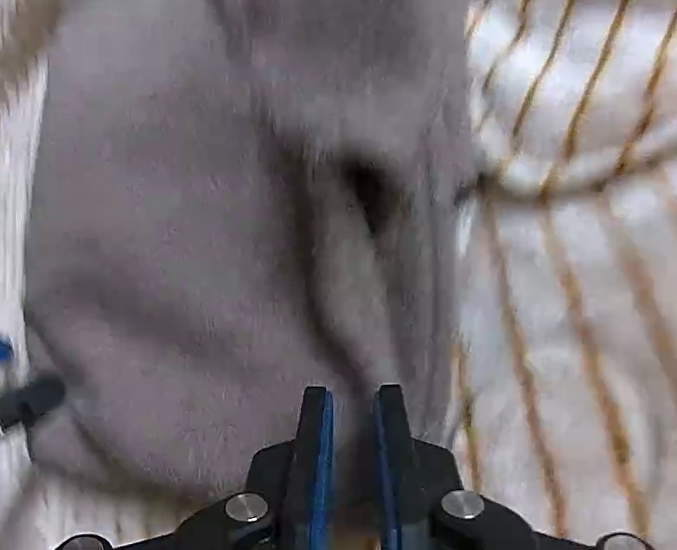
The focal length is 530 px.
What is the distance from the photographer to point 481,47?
0.19 m

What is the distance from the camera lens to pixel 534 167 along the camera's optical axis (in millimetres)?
164

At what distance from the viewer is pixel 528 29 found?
174mm

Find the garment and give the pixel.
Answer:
(232, 217)

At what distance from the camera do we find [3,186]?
39.1 centimetres

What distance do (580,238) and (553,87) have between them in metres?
0.05

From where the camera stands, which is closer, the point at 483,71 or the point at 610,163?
the point at 610,163

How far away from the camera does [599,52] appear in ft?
0.52

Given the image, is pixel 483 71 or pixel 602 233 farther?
pixel 483 71

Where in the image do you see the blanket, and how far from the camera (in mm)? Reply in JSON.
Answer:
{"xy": [662, 131], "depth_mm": 142}

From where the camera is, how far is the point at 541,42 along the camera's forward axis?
0.17 metres

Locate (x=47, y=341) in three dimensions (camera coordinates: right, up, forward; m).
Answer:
(-0.137, -0.031, 0.222)

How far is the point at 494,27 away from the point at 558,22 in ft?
0.09

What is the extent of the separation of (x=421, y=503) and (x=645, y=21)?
0.573ft

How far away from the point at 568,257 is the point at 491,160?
4.3cm

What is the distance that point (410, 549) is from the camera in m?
0.07

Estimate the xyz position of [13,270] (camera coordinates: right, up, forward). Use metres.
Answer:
(-0.236, 0.003, 0.336)

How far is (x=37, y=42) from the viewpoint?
0.39 m
